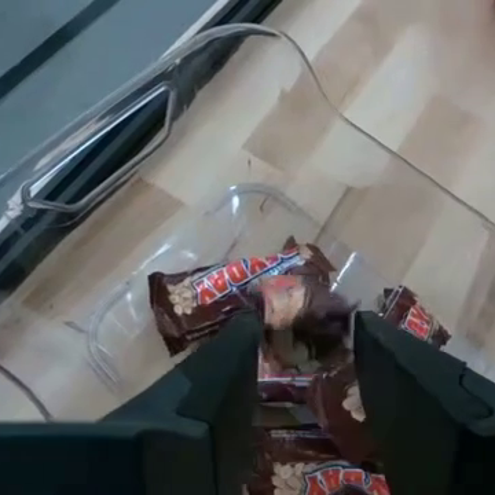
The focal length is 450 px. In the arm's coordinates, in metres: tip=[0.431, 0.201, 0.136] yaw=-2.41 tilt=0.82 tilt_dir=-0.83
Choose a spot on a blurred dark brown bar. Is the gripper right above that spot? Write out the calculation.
Blurred dark brown bar: at (296, 310)
Where the gripper would land: (291, 396)
Error right in the picture ≈ 0.003 m
Error up in the picture ≈ 0.036 m
Picture right, in the arm's axes = (cos(yaw), sin(yaw)) = (cos(-2.41), sin(-2.41)) = (-0.744, -0.668)
Picture up, in the arm's axes = (-sin(yaw), cos(yaw)) = (0.668, -0.744)
Move = error right × picture right + error up × picture up = 0.003 × (-0.744, -0.668) + 0.036 × (0.668, -0.744) = (0.022, -0.029) m
Target = tip + move = (0.431, 0.201) + (0.022, -0.029) = (0.453, 0.172) m
Length of the move = √(0.022² + (-0.029)²) = 0.036 m
Lined up (within 0.02 m)? 0.036 ≥ 0.02, so no
